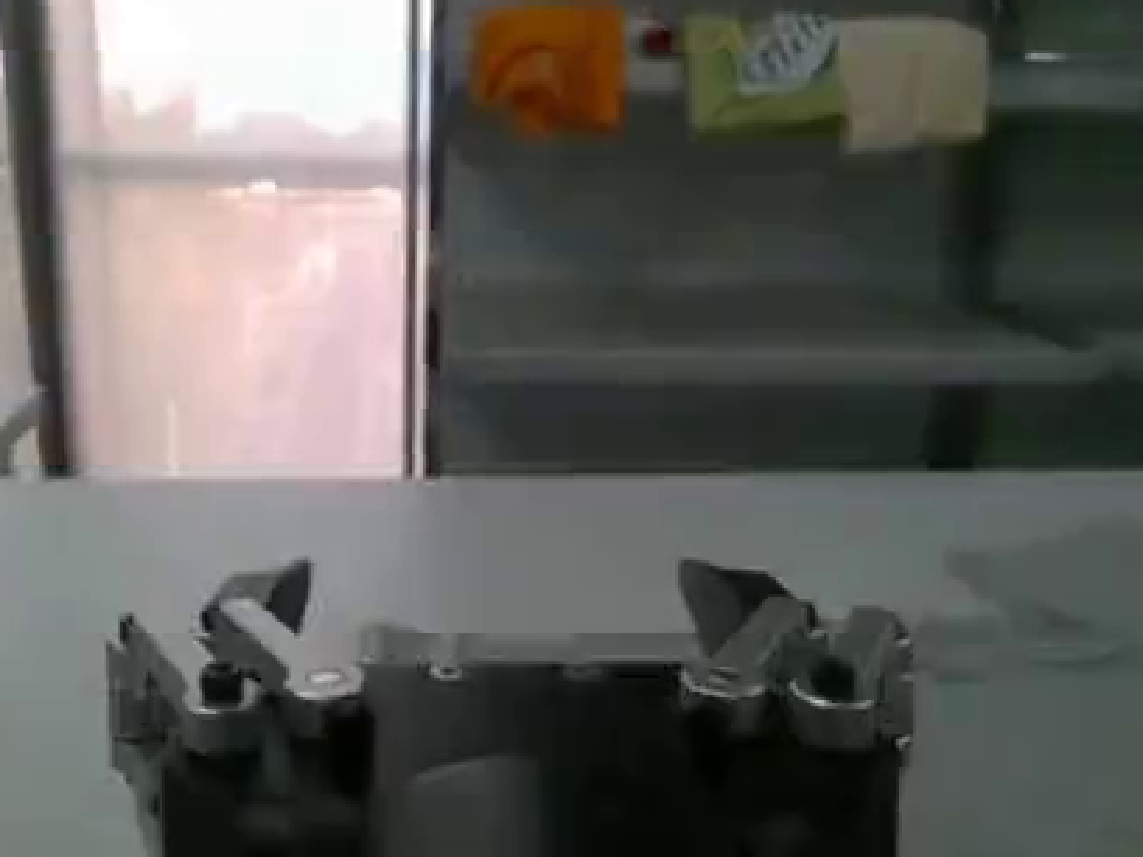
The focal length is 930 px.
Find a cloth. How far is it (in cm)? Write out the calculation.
Pixel: (547, 54)
Endpoints: (472, 67), (623, 67)
Apparent span = 623 - 472 = 151 px
Actual span: about 17.8 cm
Depth = focal length * actual span / apparent span = 930 * 17.8 / 151 = 109.6 cm
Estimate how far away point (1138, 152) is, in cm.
150.3
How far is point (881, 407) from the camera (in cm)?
159.6
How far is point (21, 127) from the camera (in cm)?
164.0
